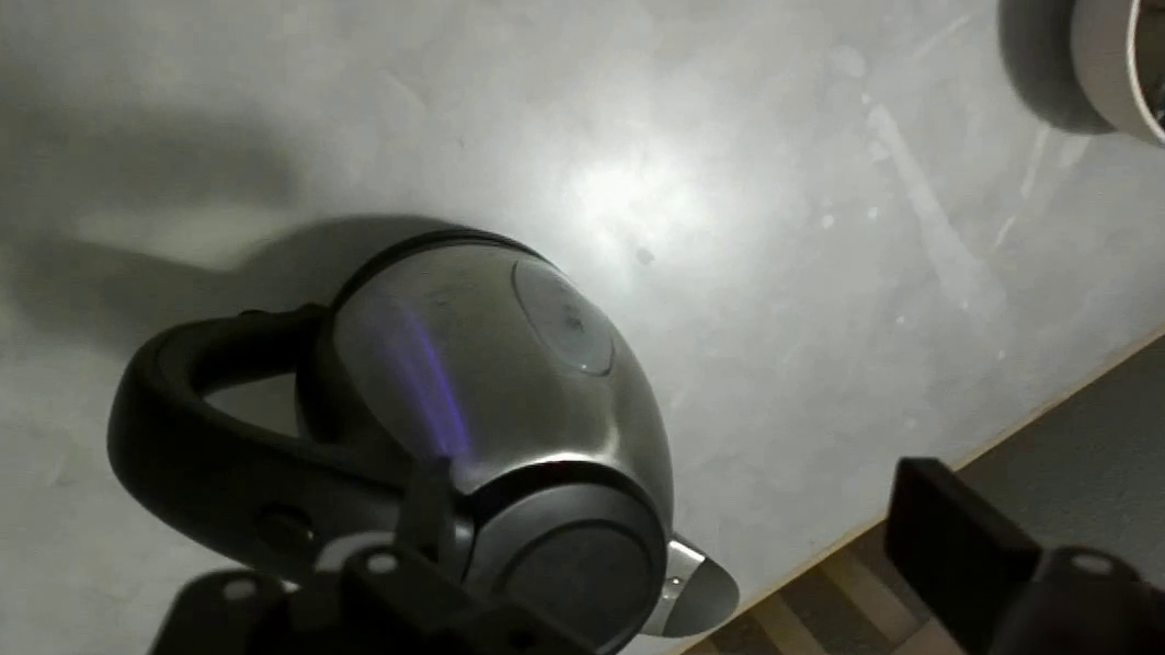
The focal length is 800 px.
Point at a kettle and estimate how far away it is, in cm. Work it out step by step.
Position in the image: (469, 372)
Edge pixels: (141, 349), (671, 472)
Size in pixels = √((671 - 141)² + (472 - 349)²) = 544 px
Actual size ≈ 18.6 cm
Distance from the camera = focal length × actual size / size in pixels = 800 × 18.6 / 544 = 27.4 cm
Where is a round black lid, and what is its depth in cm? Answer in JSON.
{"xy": [572, 546], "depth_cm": 25.0}
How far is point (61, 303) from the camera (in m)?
0.40
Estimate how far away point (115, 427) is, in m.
0.25
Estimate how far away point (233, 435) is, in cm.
22.9
